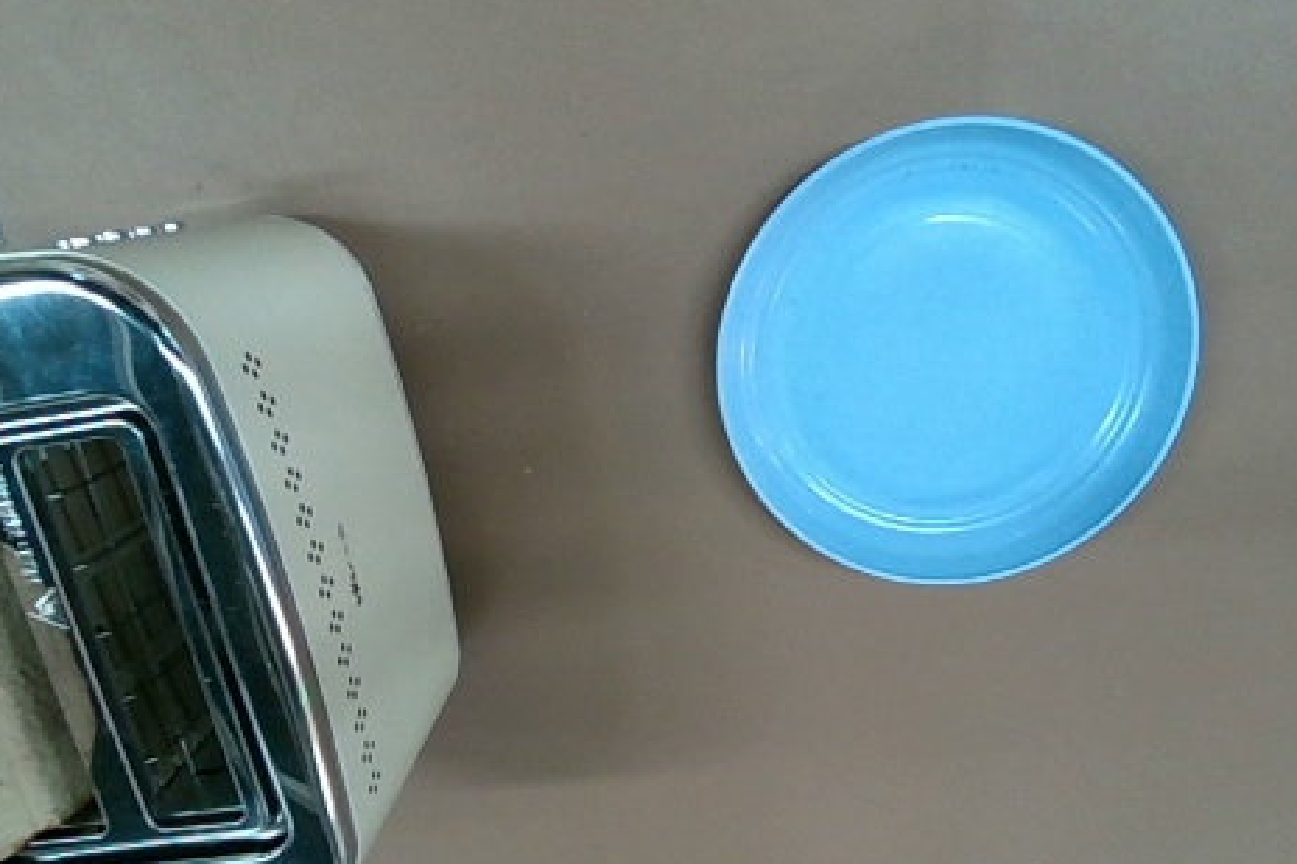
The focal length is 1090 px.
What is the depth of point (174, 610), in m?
0.380
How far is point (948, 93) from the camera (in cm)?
44.1
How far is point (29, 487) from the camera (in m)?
0.336
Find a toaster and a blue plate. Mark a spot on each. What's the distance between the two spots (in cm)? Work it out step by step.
Toaster: at (334, 546), depth ≈ 38.9 cm
Blue plate: at (962, 345), depth ≈ 46.7 cm
Gap in the image plane ≈ 26.4 cm
Depth gap = 46.7 - 38.9 = 7.8 cm
Total distance = √(gap in the image plane² + depth gap²) = √(26.4² + 7.8²) = 27.5 cm
